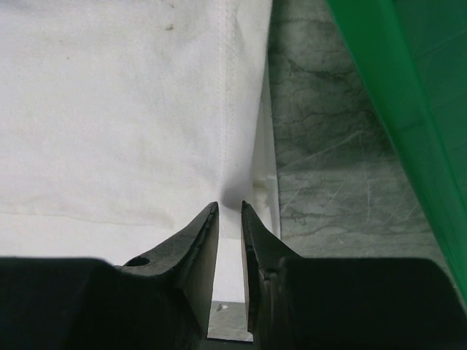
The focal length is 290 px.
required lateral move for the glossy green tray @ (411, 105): right
